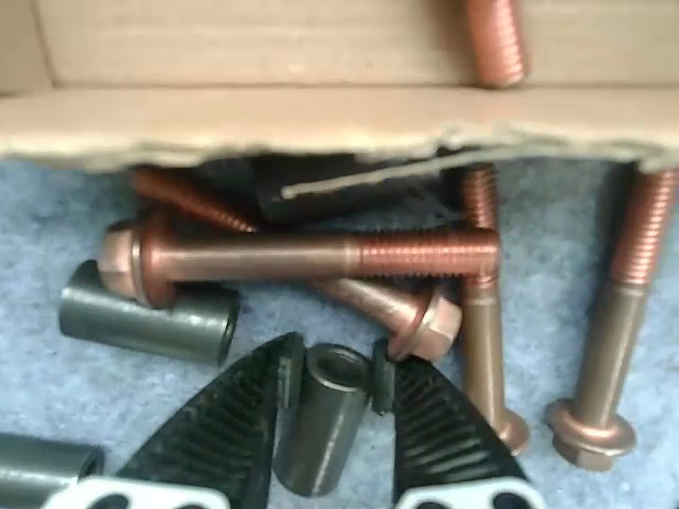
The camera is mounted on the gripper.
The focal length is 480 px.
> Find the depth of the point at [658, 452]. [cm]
About 12.9 cm.
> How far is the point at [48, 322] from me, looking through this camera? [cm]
About 11.7 cm.
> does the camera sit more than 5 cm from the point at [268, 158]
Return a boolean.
True
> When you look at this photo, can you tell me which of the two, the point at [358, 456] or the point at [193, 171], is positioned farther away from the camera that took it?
The point at [358, 456].
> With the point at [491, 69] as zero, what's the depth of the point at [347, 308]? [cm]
About 2.8 cm.
